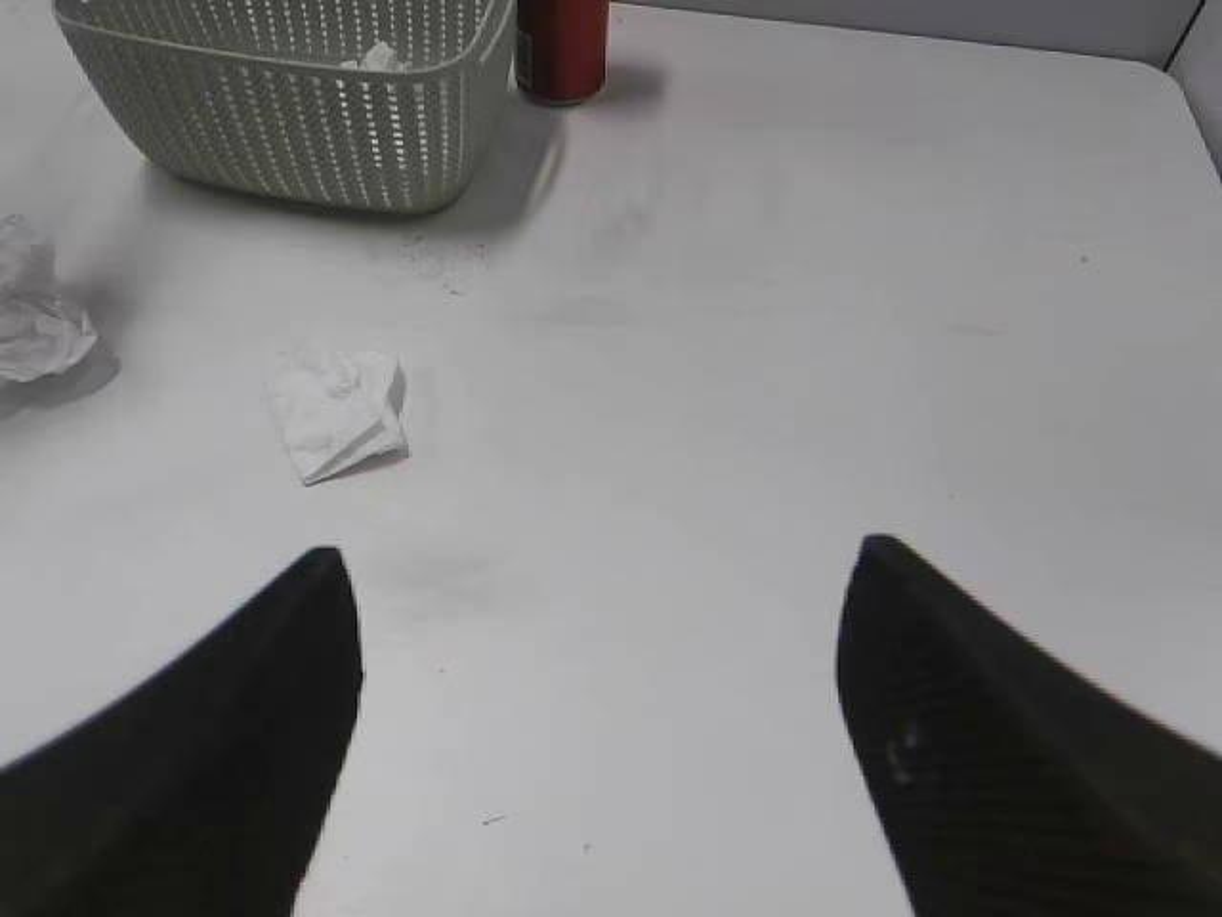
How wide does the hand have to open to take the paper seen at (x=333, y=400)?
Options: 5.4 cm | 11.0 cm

5.4 cm

